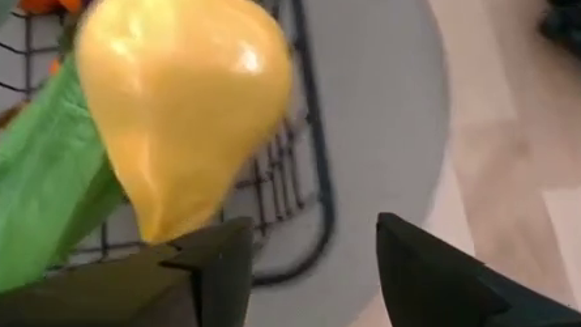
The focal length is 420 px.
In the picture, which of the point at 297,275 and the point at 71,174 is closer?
the point at 71,174

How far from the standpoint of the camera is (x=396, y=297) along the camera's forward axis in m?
0.094

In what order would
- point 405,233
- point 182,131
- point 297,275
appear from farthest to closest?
point 297,275 > point 182,131 > point 405,233

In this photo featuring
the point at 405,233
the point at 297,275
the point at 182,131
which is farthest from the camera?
the point at 297,275

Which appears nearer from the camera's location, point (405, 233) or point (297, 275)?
point (405, 233)

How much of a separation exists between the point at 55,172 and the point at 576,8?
291 millimetres

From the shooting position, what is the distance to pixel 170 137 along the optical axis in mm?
133

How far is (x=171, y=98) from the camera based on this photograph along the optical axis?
0.129m

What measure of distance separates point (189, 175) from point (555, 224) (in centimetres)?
23.0

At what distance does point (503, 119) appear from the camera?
0.905 feet

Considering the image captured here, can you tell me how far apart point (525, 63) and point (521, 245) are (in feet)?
0.391

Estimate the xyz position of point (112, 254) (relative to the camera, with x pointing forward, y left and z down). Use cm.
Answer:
(26.6, 11.4, 5.8)

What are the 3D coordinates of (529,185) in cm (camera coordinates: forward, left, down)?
(26.6, -14.8, 1.3)

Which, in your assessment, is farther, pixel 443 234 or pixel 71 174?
pixel 443 234

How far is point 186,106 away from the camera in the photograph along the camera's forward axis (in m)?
0.132

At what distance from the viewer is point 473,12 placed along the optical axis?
294 millimetres

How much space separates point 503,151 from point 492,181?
0.021 m

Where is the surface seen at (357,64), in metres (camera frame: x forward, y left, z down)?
(0.289, -0.045, -0.067)

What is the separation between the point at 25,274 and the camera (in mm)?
140

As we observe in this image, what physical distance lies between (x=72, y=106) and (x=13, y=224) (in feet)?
0.153

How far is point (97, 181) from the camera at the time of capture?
15.4cm

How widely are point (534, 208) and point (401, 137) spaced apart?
90 mm

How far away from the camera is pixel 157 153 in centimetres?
13.2
